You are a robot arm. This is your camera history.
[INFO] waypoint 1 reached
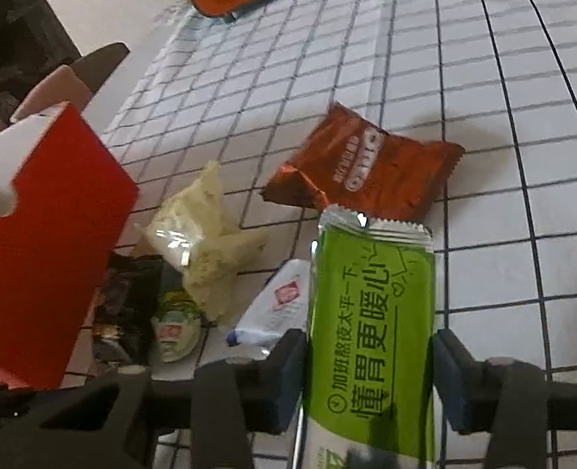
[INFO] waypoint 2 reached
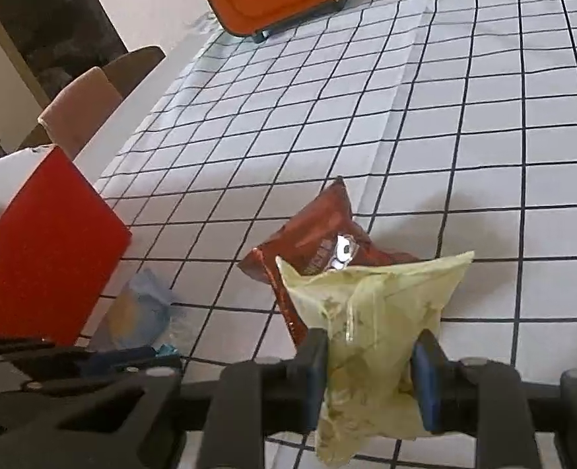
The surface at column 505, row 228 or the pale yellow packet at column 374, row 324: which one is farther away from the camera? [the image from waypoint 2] The surface at column 505, row 228.
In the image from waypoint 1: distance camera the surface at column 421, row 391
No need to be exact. Roughly 12 cm.
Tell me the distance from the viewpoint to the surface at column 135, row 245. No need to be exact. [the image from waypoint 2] Roughly 42 cm.
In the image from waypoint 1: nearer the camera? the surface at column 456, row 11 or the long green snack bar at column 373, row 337 The long green snack bar at column 373, row 337.
